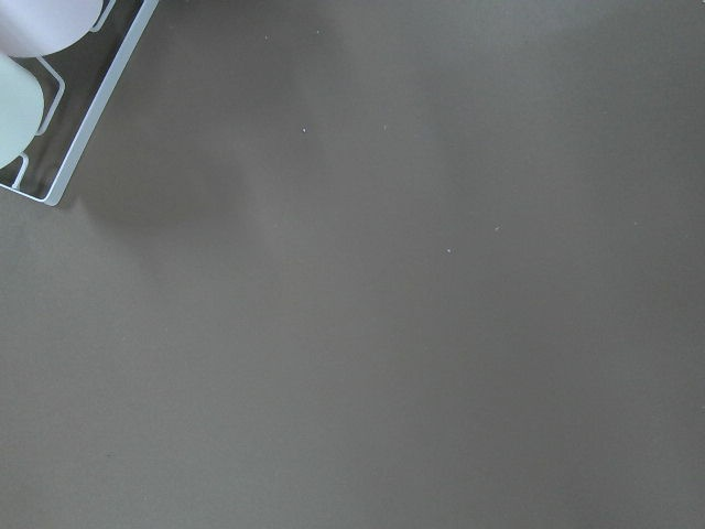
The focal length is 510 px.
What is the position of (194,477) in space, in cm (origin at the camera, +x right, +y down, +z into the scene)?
(-10.8, 14.3, 34.9)

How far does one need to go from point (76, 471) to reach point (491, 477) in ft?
0.935

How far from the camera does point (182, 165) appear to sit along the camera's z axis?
0.370m

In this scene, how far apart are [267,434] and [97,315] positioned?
0.144 meters

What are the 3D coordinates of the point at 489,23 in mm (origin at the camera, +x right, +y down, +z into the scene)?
(104, -185, 389)

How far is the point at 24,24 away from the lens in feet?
0.873

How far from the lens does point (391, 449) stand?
14.02 inches

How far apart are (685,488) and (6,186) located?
521 millimetres

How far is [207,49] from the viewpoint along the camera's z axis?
378 mm

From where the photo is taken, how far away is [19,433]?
0.348 meters

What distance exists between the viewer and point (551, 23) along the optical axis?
1.281 ft

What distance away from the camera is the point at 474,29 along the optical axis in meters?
0.388

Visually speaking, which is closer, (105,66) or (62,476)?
(62,476)

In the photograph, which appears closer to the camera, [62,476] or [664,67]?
[62,476]

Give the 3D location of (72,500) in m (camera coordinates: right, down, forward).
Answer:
(-0.190, 0.158, 0.345)

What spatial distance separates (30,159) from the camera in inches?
14.26

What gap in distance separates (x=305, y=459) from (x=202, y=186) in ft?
0.673

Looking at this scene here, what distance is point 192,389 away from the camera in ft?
1.164

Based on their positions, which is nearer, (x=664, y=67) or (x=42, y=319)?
(x=42, y=319)

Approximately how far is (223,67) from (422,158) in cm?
16.1

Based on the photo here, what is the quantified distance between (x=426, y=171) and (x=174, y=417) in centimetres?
24.9
